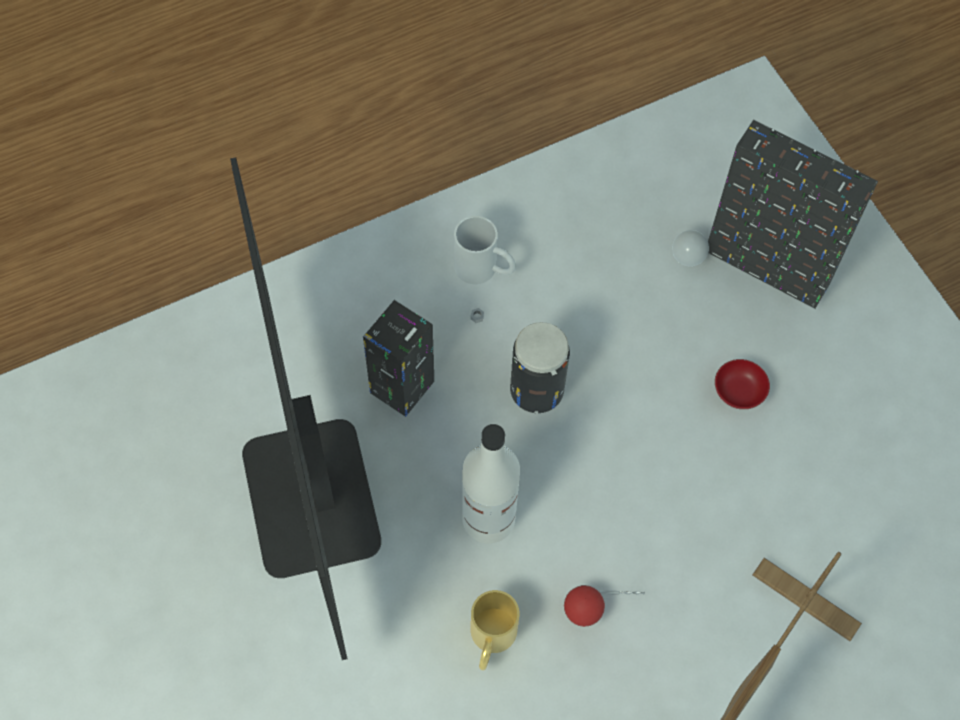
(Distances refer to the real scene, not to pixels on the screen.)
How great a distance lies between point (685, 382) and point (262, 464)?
2.105ft

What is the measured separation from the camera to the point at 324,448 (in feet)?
6.941

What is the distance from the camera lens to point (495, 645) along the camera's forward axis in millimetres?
1959

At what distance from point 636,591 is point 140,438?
0.755m

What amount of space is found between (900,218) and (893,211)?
0.021 metres

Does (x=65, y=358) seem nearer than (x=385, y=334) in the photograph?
No

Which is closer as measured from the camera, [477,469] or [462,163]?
[477,469]

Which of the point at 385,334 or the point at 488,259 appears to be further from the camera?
the point at 488,259

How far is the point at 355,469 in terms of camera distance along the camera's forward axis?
210.2 cm

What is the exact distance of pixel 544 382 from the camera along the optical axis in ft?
6.743

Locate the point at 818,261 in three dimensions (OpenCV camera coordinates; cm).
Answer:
(49.9, -14.5, 213.6)

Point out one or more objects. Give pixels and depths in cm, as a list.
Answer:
- jar [539,367]: 202.3 cm

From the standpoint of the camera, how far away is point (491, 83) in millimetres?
3166

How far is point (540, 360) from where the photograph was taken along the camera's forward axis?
2028 millimetres

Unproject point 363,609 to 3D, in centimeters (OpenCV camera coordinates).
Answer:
(-16.2, 34.8, 201.9)

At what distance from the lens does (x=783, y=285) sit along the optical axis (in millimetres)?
2237

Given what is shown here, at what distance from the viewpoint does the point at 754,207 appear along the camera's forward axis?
211.8 cm

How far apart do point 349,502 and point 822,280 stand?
0.777 metres
